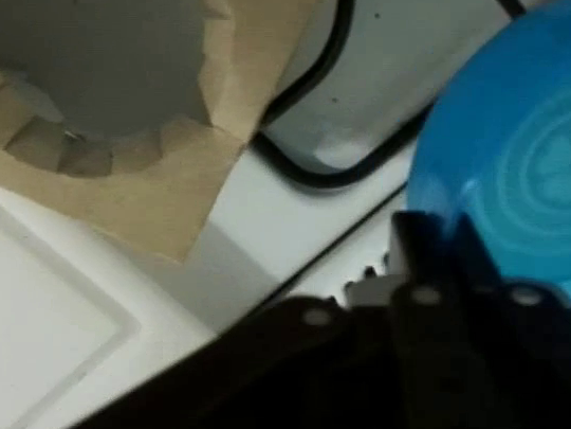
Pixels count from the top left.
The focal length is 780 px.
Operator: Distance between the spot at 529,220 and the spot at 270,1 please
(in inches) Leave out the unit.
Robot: 3.6
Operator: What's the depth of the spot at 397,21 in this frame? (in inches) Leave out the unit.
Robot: 12.7
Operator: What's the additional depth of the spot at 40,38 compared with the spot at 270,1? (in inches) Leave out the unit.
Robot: 3.1
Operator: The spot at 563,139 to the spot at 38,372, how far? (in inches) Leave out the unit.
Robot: 9.5
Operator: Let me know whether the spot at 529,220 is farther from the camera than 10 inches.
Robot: no
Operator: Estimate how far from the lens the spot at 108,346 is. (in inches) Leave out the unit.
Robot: 13.0
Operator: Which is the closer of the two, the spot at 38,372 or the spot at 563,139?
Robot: spot at 563,139
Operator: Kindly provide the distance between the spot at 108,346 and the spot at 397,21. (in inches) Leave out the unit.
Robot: 7.2
